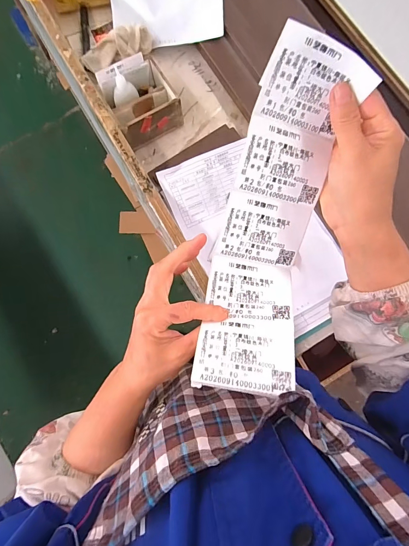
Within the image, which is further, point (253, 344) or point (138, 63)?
point (138, 63)

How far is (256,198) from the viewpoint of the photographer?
0.915 ft

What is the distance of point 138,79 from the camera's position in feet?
1.652

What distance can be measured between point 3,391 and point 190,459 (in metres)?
1.379

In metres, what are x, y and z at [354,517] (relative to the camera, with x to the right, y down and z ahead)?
(0.086, 0.140, 0.175)

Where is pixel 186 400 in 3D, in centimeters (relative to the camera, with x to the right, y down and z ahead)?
(-1.6, 11.0, 26.6)

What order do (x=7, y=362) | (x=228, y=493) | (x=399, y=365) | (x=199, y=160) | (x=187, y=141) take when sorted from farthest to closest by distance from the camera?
(x=7, y=362), (x=187, y=141), (x=199, y=160), (x=399, y=365), (x=228, y=493)

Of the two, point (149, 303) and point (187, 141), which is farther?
point (187, 141)

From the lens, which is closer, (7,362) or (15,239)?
(7,362)

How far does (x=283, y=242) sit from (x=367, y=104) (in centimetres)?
12.8

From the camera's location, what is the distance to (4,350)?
4.278 feet

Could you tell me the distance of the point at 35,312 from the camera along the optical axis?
1.377m

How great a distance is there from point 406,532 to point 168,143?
557 mm

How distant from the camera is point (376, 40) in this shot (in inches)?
23.70

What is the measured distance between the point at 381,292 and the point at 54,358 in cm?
140.9

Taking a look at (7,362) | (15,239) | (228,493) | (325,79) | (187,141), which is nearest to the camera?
(228,493)

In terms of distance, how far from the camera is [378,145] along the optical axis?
0.238 m

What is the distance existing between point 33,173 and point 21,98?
1.752 feet

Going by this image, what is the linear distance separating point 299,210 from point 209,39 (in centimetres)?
46.0

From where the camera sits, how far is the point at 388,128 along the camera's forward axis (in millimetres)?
238

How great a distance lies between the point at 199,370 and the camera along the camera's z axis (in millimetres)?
245

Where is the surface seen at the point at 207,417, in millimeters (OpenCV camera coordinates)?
(2, 114, 241)

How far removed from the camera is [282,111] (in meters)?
0.256
